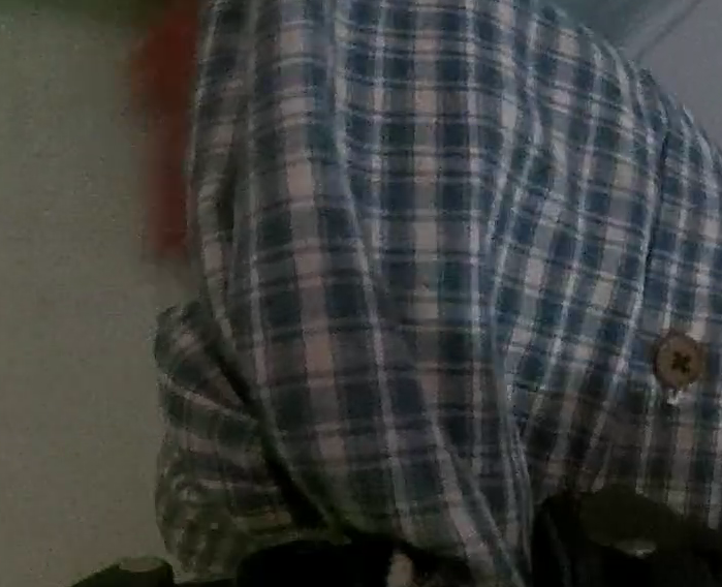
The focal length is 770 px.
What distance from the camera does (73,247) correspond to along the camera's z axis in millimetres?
399

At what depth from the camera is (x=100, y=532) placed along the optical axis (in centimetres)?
32.3

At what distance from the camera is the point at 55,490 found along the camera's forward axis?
0.319 m

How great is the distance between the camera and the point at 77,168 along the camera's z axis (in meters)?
0.429

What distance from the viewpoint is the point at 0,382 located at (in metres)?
0.328

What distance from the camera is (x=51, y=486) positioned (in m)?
0.319

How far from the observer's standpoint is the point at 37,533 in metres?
0.301

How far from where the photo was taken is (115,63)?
0.497 meters

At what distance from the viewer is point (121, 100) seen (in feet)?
1.587
